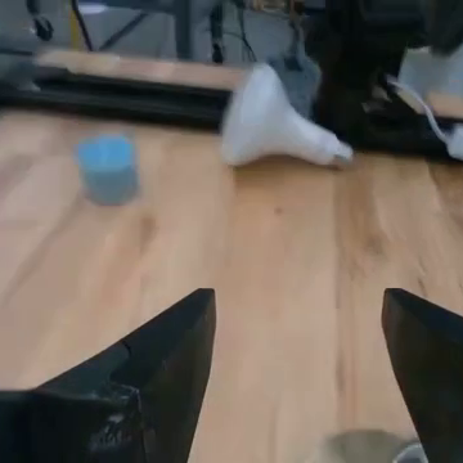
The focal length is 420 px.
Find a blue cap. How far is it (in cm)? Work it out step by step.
Location: (109, 167)
Edges: (99, 135), (119, 204)
Apparent size = √((119 - 99)² + (204 - 135)²) = 72 px
Actual size ≈ 6.2 cm
Depth = focal length · actual size / apparent size = 420 · 6.2 / 72 = 36.2 cm
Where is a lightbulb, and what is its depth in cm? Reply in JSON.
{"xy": [270, 116], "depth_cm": 36.7}
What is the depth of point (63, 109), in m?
0.451
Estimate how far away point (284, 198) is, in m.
0.373
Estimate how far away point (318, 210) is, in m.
0.365
